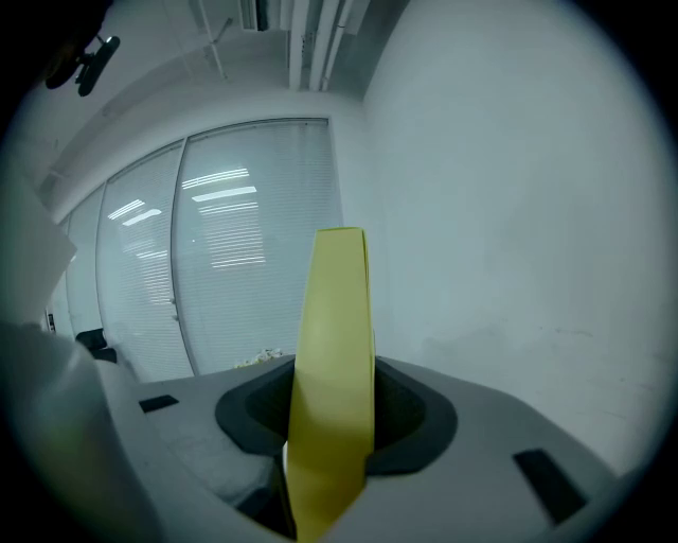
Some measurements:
Operator: What is the depth separation between the spot at (412, 180) and the spot at (272, 272), the farther of the two, in inches?
Robot: 9
Operator: For this photo, is the spot at (234, 242) or the spot at (444, 181) closer to the camera?
Robot: spot at (444, 181)
Operator: Please determine how far apart the spot at (234, 242) and the spot at (444, 181) are. Use inches.
Robot: 43
Operator: What is the depth value of the spot at (189, 274), in inches?
Robot: 31
Operator: How far apart, point to point, are the spot at (412, 180) and the spot at (189, 274), in inches?
Robot: 53
